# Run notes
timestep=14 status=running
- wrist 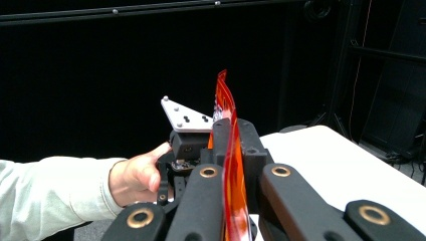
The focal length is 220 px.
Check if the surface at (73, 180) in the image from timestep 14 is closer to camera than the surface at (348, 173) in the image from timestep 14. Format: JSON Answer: {"value": true}
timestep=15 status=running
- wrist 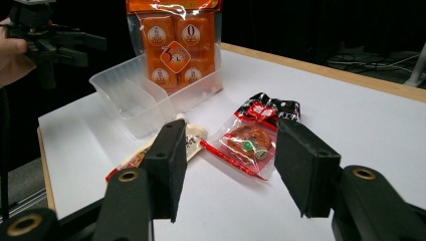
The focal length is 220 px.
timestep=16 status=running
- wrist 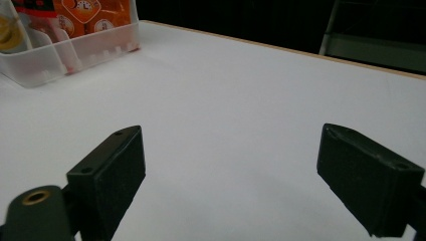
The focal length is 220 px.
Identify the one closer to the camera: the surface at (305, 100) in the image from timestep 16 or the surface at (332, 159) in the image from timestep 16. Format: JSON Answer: {"value": "surface at (332, 159) in the image from timestep 16"}
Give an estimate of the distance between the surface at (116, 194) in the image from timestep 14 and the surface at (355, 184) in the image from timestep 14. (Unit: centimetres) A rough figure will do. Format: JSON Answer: {"value_cm": 46}
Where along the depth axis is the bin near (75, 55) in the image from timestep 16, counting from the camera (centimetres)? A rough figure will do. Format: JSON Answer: {"value_cm": 34}
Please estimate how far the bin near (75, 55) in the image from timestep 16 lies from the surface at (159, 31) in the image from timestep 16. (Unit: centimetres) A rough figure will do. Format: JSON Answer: {"value_cm": 25}
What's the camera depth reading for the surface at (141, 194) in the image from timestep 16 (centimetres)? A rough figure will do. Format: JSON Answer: {"value_cm": 17}
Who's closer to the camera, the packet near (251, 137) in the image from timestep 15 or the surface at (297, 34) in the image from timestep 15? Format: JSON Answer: {"value": "packet near (251, 137) in the image from timestep 15"}
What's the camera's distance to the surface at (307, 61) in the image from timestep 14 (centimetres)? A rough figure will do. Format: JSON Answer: {"value_cm": 142}
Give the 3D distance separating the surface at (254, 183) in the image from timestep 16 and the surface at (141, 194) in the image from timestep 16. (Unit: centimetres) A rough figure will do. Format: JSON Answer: {"value_cm": 9}
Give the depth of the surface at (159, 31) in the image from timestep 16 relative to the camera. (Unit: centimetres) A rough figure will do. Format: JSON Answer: {"value_cm": 55}
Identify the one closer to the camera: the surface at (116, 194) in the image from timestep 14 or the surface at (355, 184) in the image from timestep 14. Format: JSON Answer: {"value": "surface at (116, 194) in the image from timestep 14"}
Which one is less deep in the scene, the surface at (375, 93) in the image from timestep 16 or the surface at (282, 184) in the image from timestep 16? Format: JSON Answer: {"value": "surface at (282, 184) in the image from timestep 16"}
